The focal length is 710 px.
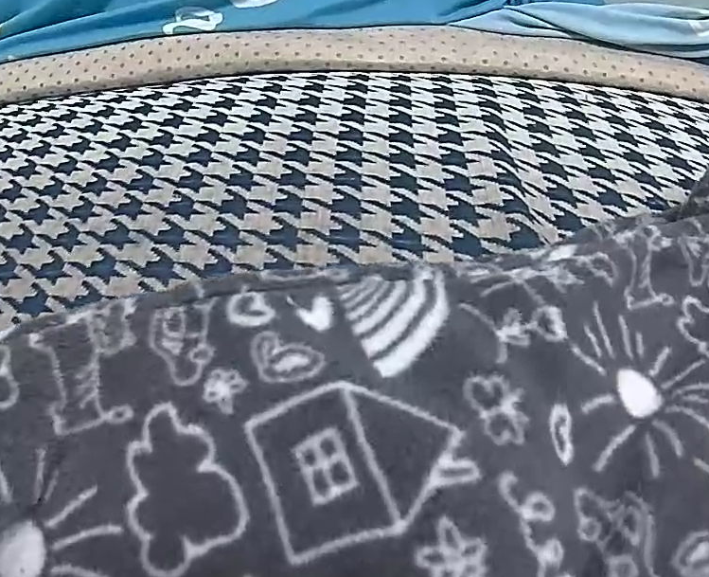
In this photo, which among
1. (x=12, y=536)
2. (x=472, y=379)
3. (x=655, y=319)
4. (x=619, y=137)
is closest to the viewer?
(x=12, y=536)

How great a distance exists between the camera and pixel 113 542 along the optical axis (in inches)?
5.95

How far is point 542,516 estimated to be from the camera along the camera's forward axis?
0.149 metres

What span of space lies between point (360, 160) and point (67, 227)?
14.0 cm

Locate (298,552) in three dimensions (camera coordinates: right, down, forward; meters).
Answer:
(-0.012, 0.058, 0.148)

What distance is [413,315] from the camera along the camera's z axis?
0.637 ft

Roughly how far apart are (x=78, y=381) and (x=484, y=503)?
0.346 ft

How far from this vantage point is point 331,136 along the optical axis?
36.1 centimetres

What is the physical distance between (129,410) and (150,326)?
0.083ft

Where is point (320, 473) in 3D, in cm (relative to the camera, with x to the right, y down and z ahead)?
(-0.8, 4.3, 16.0)

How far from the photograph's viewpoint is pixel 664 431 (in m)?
0.180

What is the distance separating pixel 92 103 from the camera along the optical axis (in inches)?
16.58

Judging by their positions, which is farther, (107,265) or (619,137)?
(619,137)

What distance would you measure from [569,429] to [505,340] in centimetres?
3.0

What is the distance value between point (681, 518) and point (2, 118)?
440 mm

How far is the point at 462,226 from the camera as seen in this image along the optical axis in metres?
0.299

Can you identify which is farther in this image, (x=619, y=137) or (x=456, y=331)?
(x=619, y=137)

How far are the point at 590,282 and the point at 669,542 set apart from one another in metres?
0.085

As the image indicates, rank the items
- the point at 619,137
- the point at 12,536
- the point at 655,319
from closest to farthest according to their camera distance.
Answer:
the point at 12,536 → the point at 655,319 → the point at 619,137

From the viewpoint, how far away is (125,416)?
17.2cm

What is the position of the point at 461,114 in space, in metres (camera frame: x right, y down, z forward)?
(0.058, -0.097, 0.380)

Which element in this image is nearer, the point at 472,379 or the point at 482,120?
the point at 472,379

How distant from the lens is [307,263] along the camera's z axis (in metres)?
0.281
